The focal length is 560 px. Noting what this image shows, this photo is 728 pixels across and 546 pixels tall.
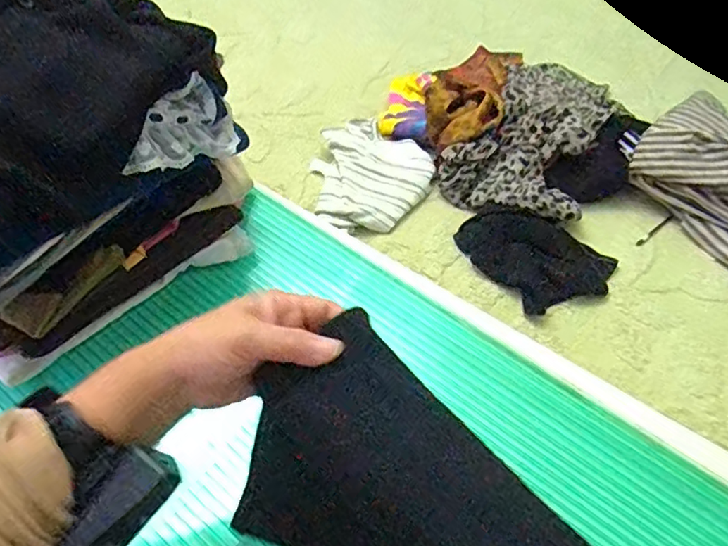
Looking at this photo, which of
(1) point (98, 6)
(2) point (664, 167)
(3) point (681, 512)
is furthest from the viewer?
(2) point (664, 167)

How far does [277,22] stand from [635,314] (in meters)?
0.851

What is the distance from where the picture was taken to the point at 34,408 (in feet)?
1.117

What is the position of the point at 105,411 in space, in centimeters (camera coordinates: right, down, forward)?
(-15.8, 8.4, 34.0)

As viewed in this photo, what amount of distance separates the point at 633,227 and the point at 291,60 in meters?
0.664

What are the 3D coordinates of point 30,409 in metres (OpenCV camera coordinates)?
(-0.202, 0.082, 0.337)

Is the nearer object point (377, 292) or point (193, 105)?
point (193, 105)

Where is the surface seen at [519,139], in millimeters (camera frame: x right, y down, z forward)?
(227, -195, 814)

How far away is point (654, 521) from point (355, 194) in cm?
52.8

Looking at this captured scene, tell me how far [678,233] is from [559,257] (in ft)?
0.664

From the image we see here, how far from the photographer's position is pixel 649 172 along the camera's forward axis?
0.796 meters

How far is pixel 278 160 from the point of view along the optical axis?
0.876 metres

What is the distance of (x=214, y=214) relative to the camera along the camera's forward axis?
0.637 metres

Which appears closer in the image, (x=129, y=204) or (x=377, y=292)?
(x=129, y=204)

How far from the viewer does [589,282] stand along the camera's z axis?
2.400ft

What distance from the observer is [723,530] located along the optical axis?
1.697ft

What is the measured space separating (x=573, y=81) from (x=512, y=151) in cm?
31.1

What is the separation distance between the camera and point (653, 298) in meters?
0.727

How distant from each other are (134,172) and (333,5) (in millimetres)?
833

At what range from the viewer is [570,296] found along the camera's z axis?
72.1 cm

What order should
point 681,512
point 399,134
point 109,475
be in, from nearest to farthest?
point 109,475, point 681,512, point 399,134

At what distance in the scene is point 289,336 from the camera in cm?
33.8

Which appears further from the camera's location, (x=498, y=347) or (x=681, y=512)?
(x=498, y=347)
